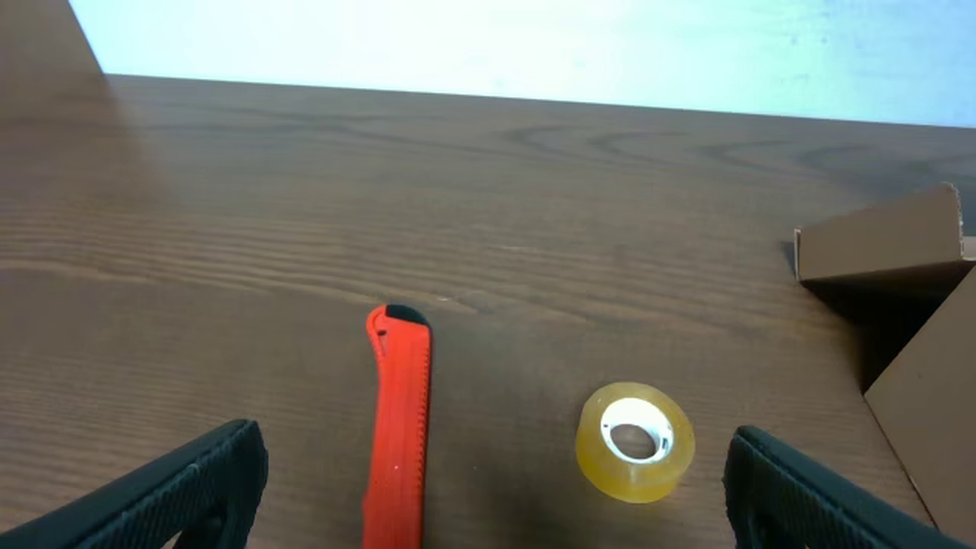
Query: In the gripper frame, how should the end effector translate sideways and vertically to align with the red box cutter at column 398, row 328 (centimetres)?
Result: left by 5.3, down by 8.0
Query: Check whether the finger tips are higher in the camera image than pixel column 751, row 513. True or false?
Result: True.
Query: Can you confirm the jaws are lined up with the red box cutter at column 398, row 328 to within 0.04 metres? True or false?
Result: False.
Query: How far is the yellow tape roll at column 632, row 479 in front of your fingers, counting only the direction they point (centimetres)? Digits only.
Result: 8.9
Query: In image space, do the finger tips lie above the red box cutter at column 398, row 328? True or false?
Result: False.
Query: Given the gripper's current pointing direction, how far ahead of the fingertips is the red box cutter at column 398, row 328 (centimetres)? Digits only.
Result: 17.0
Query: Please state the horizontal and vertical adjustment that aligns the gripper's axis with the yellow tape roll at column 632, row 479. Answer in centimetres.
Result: right by 6.4, down by 10.8
